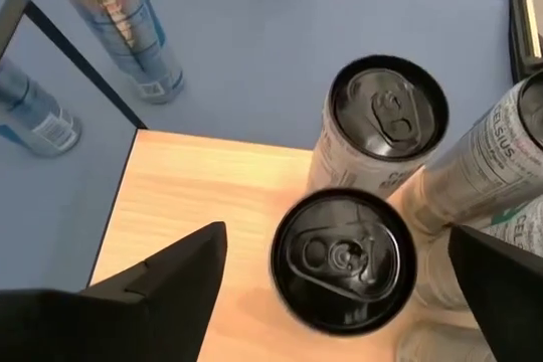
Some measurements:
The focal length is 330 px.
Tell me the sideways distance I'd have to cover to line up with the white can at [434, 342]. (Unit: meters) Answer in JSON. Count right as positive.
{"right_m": 0.067}
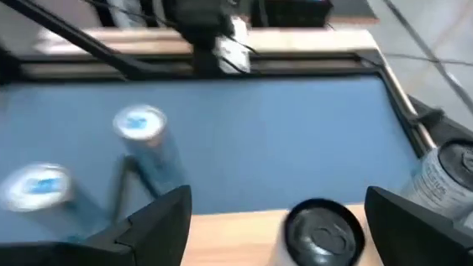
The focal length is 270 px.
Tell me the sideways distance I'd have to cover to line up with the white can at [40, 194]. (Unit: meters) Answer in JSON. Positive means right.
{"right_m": -0.212}
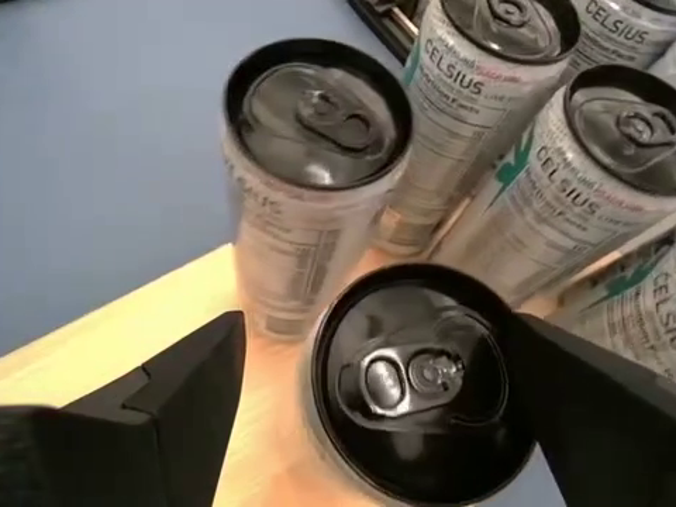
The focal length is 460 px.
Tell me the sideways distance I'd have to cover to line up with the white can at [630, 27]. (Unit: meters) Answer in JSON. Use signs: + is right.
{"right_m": 0.106}
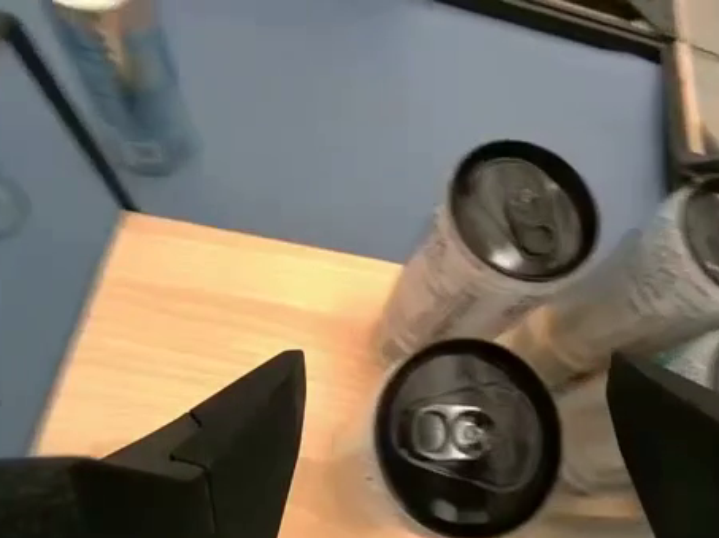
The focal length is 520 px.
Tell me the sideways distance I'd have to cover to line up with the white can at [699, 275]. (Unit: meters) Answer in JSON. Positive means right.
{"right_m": 0.093}
